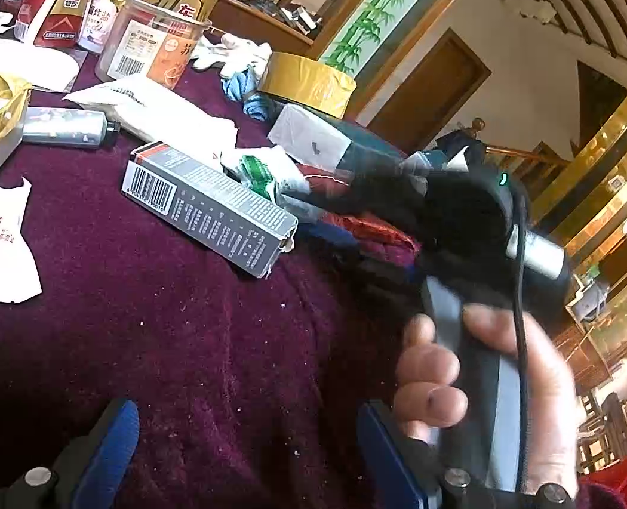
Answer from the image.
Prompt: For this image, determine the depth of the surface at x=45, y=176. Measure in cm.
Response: Around 14.5 centimetres

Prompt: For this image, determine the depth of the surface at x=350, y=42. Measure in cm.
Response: Around 119.1 centimetres

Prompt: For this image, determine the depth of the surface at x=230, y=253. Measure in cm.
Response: Around 17.8 centimetres

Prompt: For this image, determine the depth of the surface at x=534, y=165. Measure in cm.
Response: Around 303.6 centimetres

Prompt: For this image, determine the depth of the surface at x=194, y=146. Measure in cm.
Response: Around 22.0 centimetres

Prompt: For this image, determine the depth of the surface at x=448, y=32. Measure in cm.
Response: Around 361.3 centimetres

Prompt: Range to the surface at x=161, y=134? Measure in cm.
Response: Around 21.0 centimetres

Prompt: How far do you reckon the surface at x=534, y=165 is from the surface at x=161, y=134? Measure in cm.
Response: Around 371.0 centimetres

